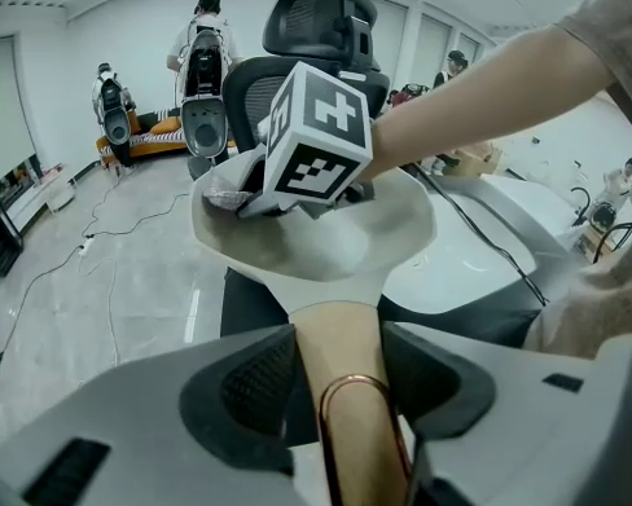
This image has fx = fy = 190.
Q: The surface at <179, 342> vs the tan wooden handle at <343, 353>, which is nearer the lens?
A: tan wooden handle at <343, 353>
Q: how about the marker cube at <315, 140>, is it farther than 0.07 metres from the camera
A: Yes
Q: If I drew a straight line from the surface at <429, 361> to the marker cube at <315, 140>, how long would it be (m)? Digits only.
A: 0.131
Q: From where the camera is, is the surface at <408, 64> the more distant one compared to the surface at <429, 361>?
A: Yes
